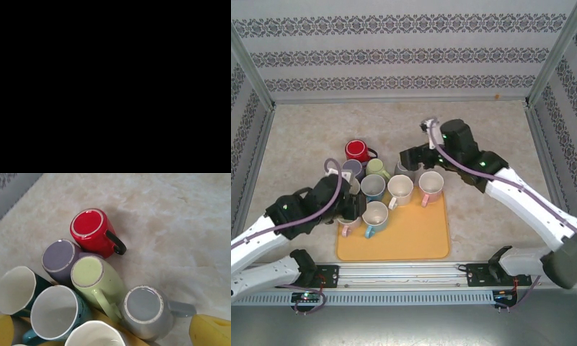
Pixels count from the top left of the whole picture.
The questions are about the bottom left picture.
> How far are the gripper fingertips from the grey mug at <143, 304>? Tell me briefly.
roughly 163 millimeters
